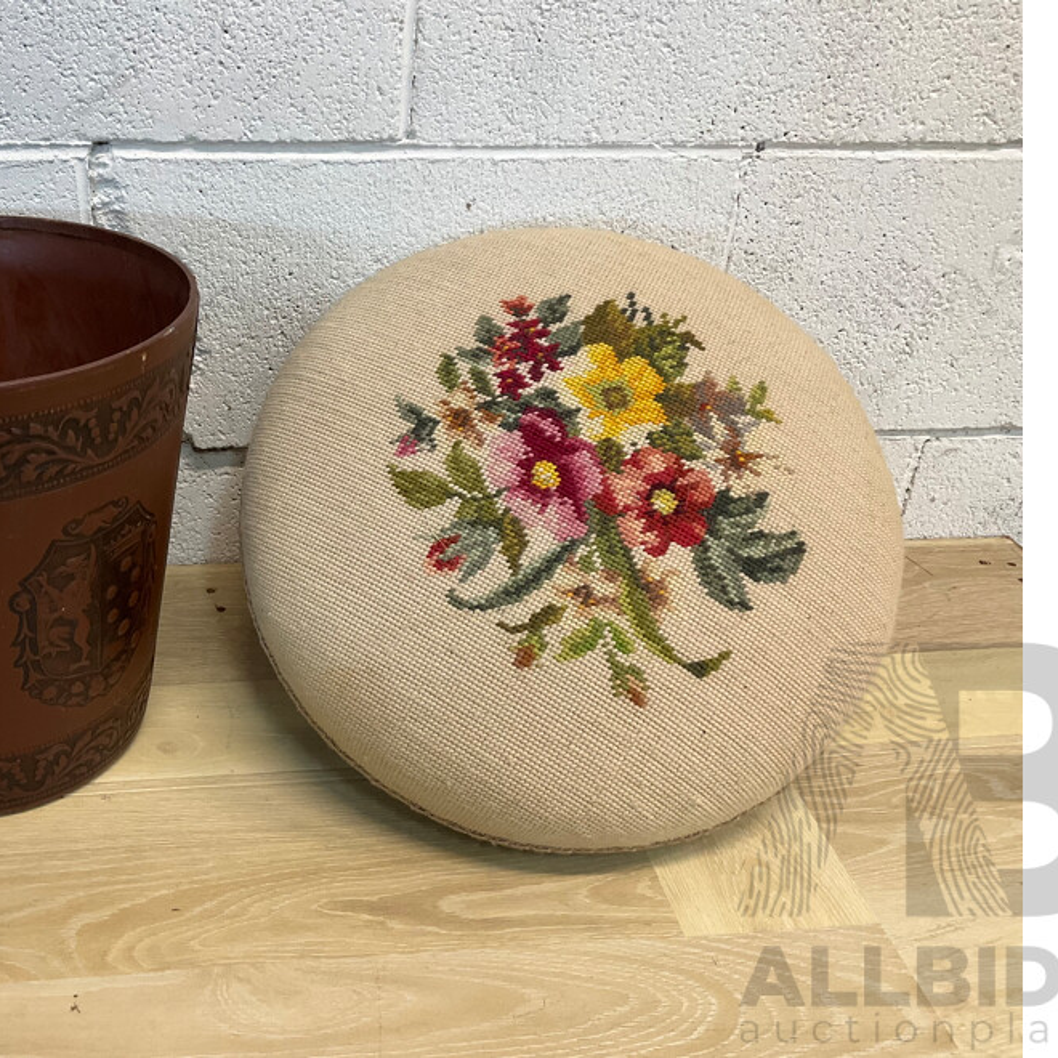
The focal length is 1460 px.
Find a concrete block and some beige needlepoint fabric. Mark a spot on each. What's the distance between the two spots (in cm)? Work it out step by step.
Concrete block: at (367, 228), depth ≈ 89.8 cm
Beige needlepoint fabric: at (568, 539), depth ≈ 72.9 cm
Gap in the image plane ≈ 21.2 cm
Depth gap = 89.8 - 72.9 = 16.9 cm
Straight-line distance = sqrt(gap in the image plane^2 + depth gap^2) = sqrt(21.2^2 + 16.9^2) = 27.1 cm
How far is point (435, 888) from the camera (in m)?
0.729
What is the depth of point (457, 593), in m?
0.719
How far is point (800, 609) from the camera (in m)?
0.721
